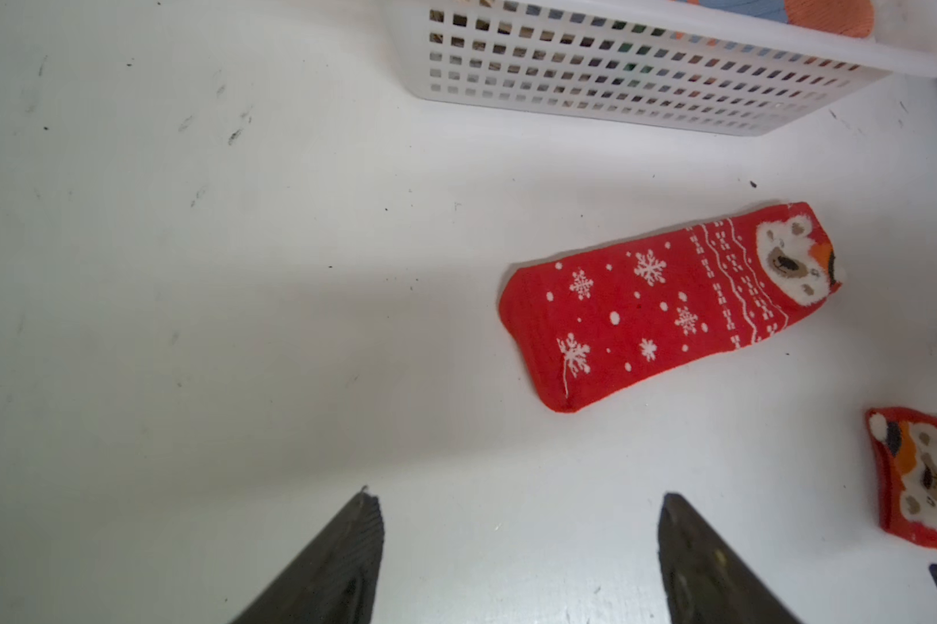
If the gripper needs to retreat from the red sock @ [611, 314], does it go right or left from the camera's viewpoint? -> left
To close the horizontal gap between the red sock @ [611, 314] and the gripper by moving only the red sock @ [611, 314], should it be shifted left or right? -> left
